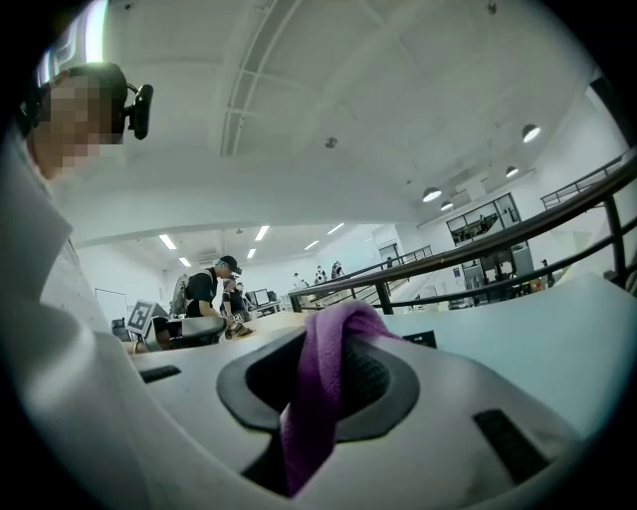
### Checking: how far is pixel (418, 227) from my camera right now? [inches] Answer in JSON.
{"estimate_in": 217.4}

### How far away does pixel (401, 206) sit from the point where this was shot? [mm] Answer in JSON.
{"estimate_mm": 4356}

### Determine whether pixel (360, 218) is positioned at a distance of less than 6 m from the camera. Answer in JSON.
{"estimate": true}

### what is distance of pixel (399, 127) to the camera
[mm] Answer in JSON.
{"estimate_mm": 2086}

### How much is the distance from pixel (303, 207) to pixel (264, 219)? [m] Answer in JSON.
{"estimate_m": 0.725}

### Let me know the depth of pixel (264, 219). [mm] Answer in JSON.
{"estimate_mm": 2095}

